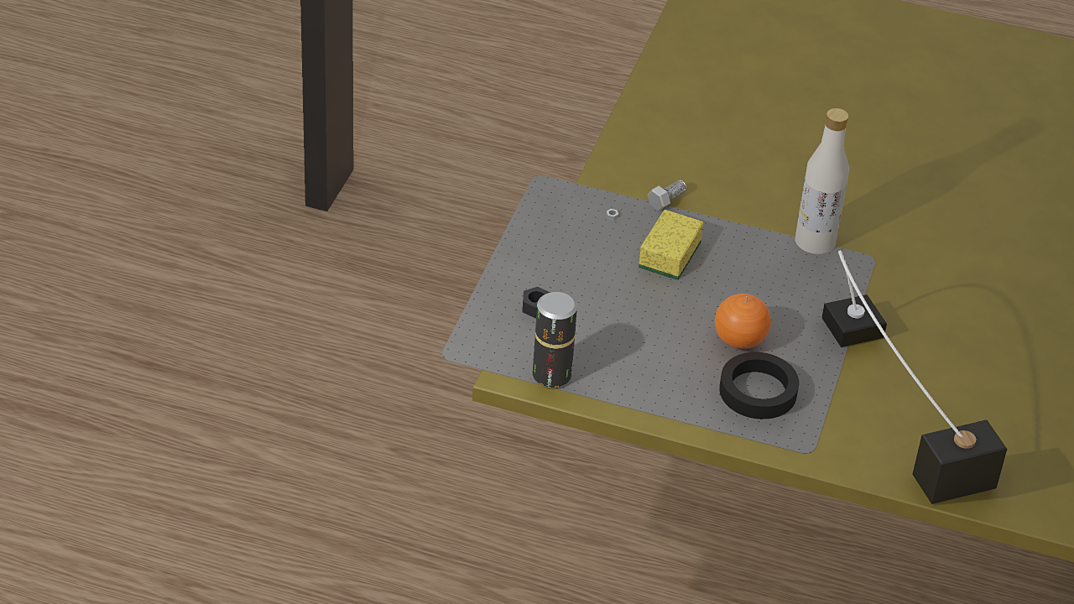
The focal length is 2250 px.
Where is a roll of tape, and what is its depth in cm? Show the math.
Pixel: (753, 403)
Edge pixels: (720, 380), (797, 391)
Size in the image = √((797 - 720)² + (391 - 380)²) = 78 px
Real size ≈ 10.4 cm
Depth = focal length · real size / size in the image = 2250 · 10.4 / 78 = 300.0 cm
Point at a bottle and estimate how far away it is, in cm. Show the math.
Pixel: (824, 188)
Edge pixels: (805, 177), (846, 184)
Size in the image = √((846 - 805)² + (184 - 177)²) = 42 px
Real size ≈ 5.8 cm
Depth = focal length · real size / size in the image = 2250 · 5.8 / 42 = 310.7 cm
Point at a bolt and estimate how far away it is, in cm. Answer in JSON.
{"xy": [665, 195], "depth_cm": 330.7}
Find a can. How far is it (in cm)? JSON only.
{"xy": [555, 339], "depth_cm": 297.1}
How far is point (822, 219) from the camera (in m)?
3.226
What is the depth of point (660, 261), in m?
3.201
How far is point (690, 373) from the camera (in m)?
3.071
